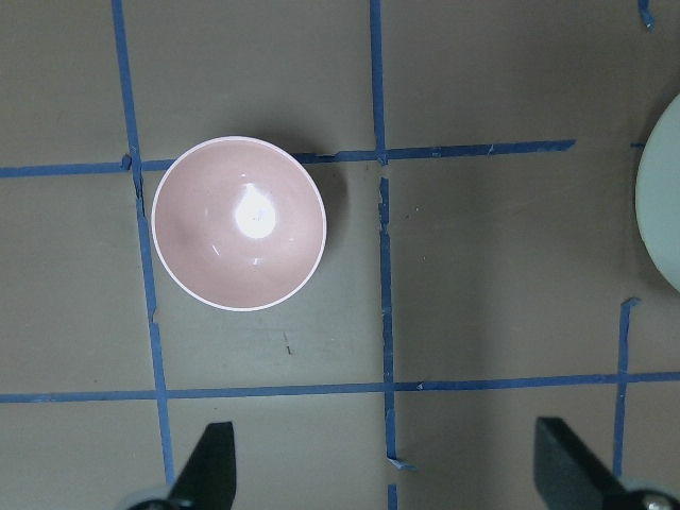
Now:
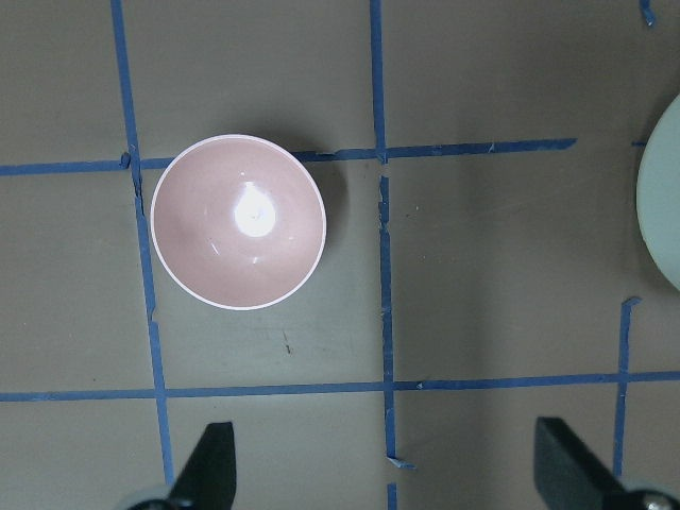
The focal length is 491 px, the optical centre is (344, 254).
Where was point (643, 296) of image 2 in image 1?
[642, 297]
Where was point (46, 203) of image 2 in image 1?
[47, 205]
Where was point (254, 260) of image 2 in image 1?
[254, 262]
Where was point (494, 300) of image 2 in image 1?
[494, 301]
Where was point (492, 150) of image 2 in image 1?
[491, 151]
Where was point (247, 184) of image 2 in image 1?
[247, 185]
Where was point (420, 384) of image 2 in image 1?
[420, 384]
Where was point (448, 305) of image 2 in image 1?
[448, 306]
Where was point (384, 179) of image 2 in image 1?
[383, 180]
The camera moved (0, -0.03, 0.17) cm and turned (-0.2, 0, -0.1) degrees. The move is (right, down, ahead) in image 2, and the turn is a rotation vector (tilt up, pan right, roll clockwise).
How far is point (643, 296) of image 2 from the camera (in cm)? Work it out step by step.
In image 1: (642, 297)
Lens distortion: small
Corrected for the turn = (642, 297) rotated by (0.2, 0, 0.1) degrees = (642, 296)
Disparity in x = 642 - 643 = -1 px, too small to triangulate
Estimated depth ≈ 48.9 cm
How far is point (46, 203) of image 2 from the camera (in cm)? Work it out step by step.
In image 1: (47, 205)
Lens distortion: small
Corrected for the turn = (47, 205) rotated by (0.2, 0, 0.1) degrees = (47, 203)
Disparity in x = 47 - 46 = 1 px, too small to triangulate
Estimated depth ≈ 48.7 cm
